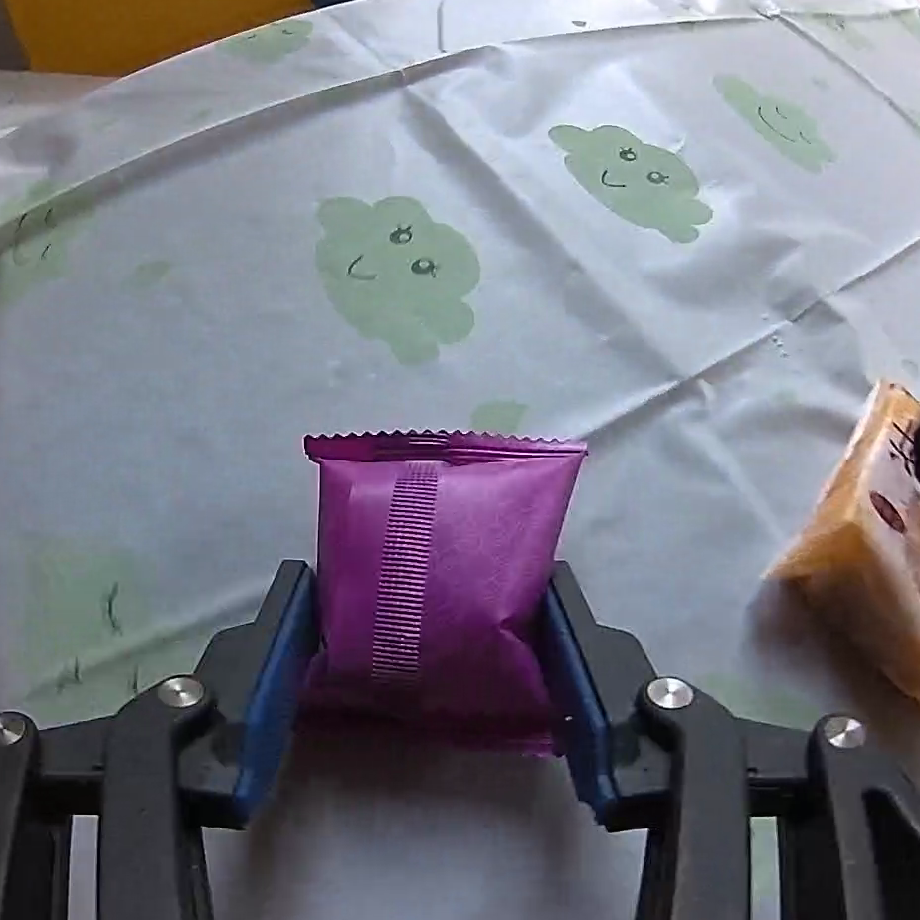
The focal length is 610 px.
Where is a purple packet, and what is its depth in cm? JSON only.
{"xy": [439, 528], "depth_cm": 9.8}
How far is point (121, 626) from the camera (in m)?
0.119
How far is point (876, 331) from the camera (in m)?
0.155
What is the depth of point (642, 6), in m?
0.258
